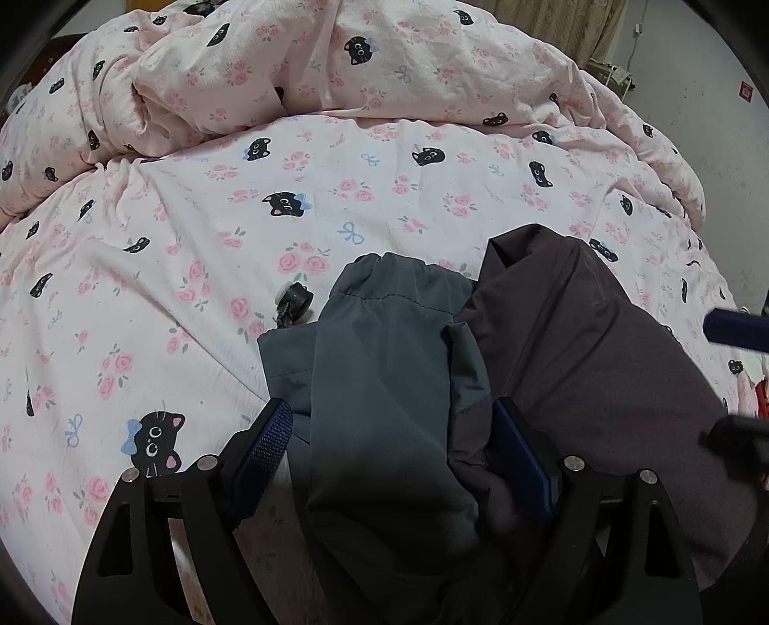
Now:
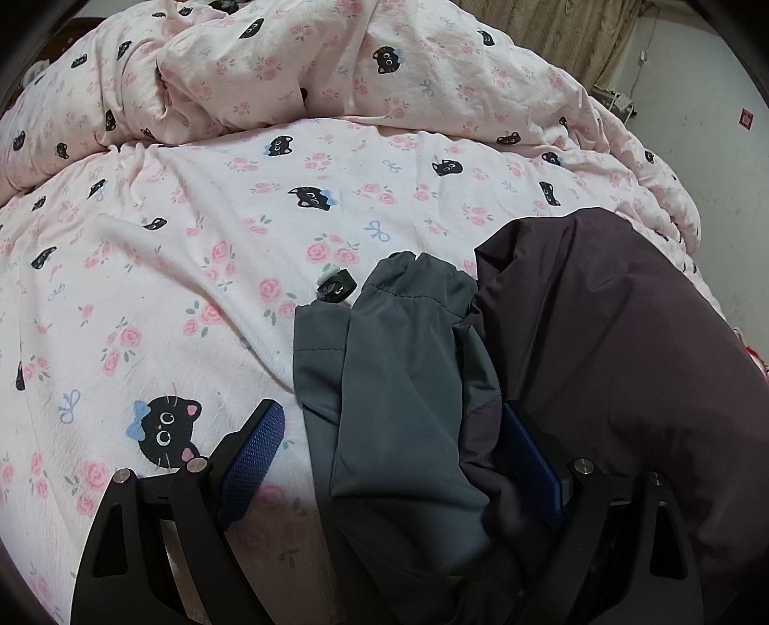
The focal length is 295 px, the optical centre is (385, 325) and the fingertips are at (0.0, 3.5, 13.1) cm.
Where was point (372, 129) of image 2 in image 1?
[350, 122]
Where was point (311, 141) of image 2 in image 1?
[289, 140]
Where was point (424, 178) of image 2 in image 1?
[404, 169]
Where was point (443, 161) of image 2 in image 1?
[424, 149]
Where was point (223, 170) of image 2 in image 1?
[202, 181]
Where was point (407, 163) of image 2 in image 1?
[387, 155]
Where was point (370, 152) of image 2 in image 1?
[348, 147]
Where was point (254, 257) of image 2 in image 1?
[225, 276]
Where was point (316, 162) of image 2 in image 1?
[295, 162]
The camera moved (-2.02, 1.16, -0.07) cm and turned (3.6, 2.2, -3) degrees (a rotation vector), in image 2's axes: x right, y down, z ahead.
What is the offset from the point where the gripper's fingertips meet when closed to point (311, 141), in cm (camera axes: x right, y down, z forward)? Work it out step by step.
In image 1: (289, 140)
Lens distortion: too large to triangulate
Depth ~ 24.7 cm
Right of the camera ~ -7.4 cm
Down from the camera ~ -18.4 cm
From the fingertips = (right, down, depth) - fingertips = (-7.4, -18.4, 24.7) - (0.0, 3.5, 13.1) = (-7.4, -21.9, 11.6) cm
If I closed now, would that point be between the fingertips? no
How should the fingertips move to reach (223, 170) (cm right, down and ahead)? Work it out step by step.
In image 1: (202, 181)
Lens distortion: too large to triangulate
Depth ~ 20.0 cm
Right of the camera ~ -13.9 cm
Down from the camera ~ -13.2 cm
From the fingertips = (right, down, depth) - fingertips = (-13.9, -13.2, 20.0) - (0.0, 3.5, 13.1) = (-13.9, -16.7, 6.9) cm
If I closed now, would that point be between the fingertips? no
